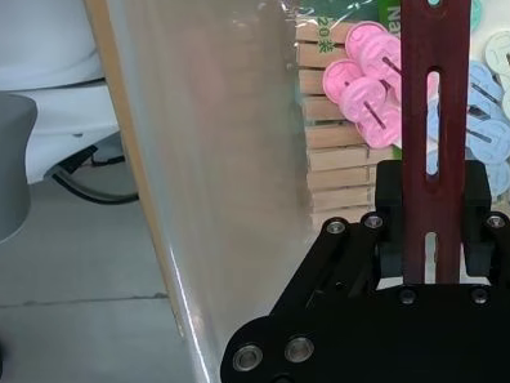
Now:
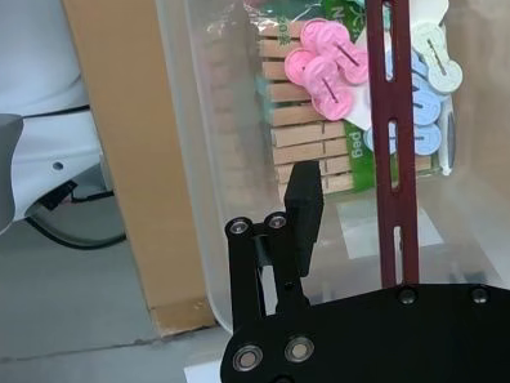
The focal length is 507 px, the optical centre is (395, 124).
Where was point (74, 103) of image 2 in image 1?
[91, 76]
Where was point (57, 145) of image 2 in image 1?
[74, 120]
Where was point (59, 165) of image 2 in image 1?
[79, 134]
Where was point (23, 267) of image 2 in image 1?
[44, 217]
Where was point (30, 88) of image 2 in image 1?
[43, 59]
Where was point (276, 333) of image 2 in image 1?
on the gripper
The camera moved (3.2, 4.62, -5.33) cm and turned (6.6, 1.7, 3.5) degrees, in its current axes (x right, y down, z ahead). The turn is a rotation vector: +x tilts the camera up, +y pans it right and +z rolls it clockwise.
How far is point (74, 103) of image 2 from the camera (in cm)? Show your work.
Same point in image 1: (91, 76)
Lens distortion: small
Corrected for the turn = (91, 76) rotated by (-6.6, -1.7, -3.5) degrees = (70, 154)
Disparity in y = 154 - 103 = 51 px
Pixels from centre = 154 - 124 = 30 px
Depth = (focal length × move down - pixels from centre × move ahead) / disparity = (507 × 4.62 - 30 × (-5.33)) / 51 = (2342.34 - (-159.9)) / 51 = 2502.24 / 51 = 49.1 cm
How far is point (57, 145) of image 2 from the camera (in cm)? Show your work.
Same point in image 1: (74, 120)
Lens distortion: small
Corrected for the turn = (74, 120) rotated by (-6.6, -1.7, -3.5) degrees = (52, 200)
Disparity in y = 200 - 145 = 55 px
Pixels from centre = 200 - 124 = 76 px
Depth = (focal length × move down - pixels from centre × move ahead) / disparity = (507 × 4.62 - 76 × (-5.33)) / 55 = (2342.34 - (-405.08)) / 55 = 2747.42 / 55 = 50.0 cm
